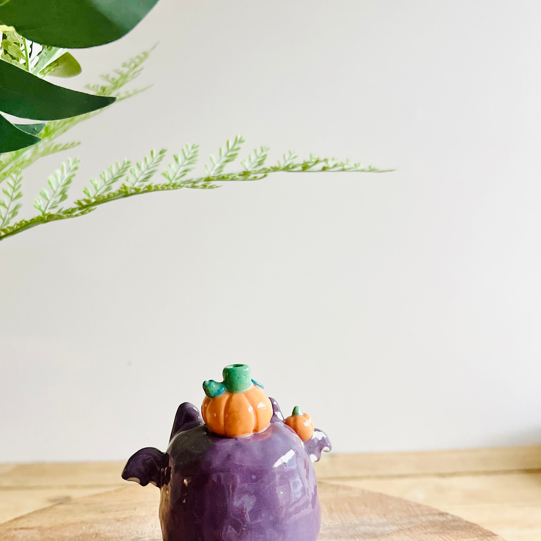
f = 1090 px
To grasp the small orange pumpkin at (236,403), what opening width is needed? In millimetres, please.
Roughly 24 mm.
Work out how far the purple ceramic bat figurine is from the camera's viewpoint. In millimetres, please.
That's 370 mm.
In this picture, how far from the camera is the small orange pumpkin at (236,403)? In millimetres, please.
That's 377 mm.
